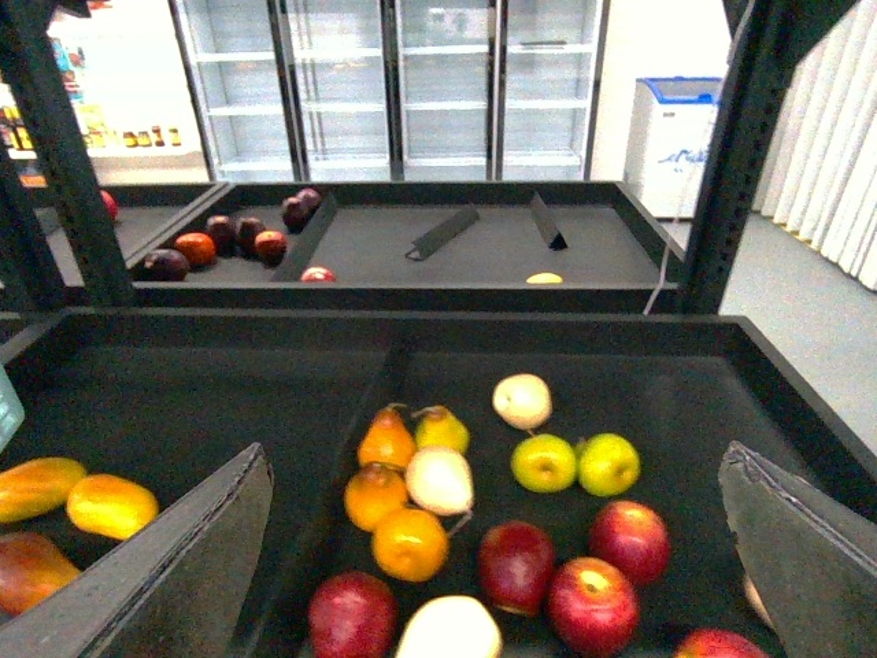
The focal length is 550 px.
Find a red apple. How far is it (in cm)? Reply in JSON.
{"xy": [515, 554], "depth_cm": 52.1}
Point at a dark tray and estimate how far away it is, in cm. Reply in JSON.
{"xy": [689, 396], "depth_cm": 80.8}
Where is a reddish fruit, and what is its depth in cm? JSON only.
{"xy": [628, 533], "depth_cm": 53.8}
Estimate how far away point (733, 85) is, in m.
0.717
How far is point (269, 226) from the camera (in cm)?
148.8
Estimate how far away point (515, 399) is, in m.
0.740
